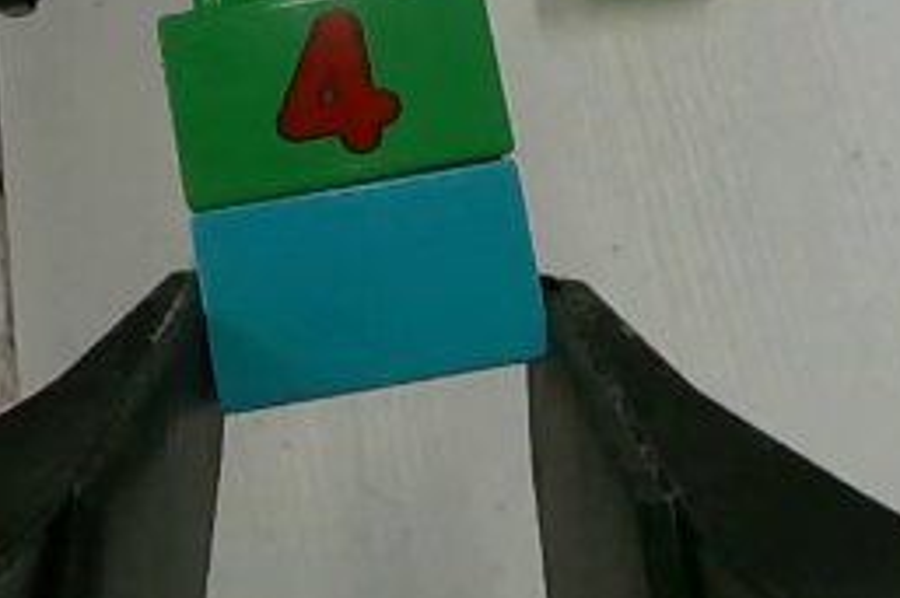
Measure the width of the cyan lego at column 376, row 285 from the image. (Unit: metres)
0.018 m
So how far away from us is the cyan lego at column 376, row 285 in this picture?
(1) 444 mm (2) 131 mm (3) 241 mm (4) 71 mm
2
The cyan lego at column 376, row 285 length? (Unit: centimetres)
3.1 cm
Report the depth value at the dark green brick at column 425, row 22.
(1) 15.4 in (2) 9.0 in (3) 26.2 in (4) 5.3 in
4
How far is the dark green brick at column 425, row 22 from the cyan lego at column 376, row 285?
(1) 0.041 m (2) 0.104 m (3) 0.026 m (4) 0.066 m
3
